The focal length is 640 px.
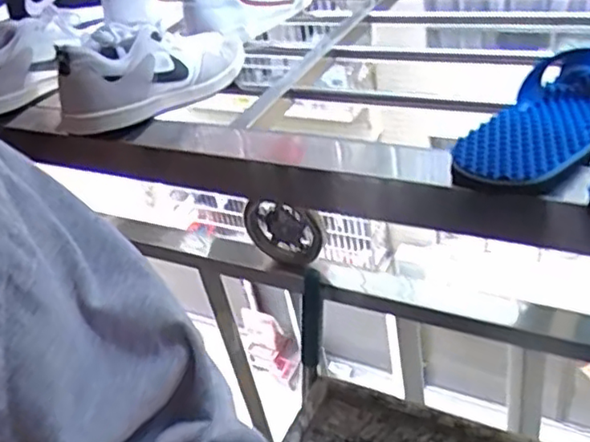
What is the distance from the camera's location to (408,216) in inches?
22.13

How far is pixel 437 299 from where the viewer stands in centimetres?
64.8

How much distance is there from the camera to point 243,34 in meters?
0.861

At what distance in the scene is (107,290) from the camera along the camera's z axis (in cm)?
26.7

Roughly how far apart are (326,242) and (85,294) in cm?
40.8

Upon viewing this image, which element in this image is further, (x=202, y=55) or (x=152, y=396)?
(x=202, y=55)

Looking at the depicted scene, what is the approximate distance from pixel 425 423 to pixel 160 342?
439 millimetres

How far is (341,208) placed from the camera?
0.598 meters

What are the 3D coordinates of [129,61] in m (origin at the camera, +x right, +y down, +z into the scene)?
(-0.174, -0.168, 0.670)

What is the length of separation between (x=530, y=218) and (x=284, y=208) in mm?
242

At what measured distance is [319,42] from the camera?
920mm

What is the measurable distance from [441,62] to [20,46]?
517mm

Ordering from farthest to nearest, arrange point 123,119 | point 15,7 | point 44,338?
point 15,7, point 123,119, point 44,338

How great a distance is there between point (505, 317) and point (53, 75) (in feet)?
1.936

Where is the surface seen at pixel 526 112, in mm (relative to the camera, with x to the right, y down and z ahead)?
(205, -96, 563)

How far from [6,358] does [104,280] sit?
0.058 metres

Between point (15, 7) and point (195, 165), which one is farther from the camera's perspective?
point (15, 7)

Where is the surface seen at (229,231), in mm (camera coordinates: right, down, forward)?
(-73, 12, 704)

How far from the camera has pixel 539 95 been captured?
59.9 cm

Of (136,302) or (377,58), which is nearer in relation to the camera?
(136,302)

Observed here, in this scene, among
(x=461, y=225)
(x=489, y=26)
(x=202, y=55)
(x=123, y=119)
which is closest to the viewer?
(x=461, y=225)

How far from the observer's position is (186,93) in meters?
0.727

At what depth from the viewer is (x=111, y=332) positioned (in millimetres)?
260
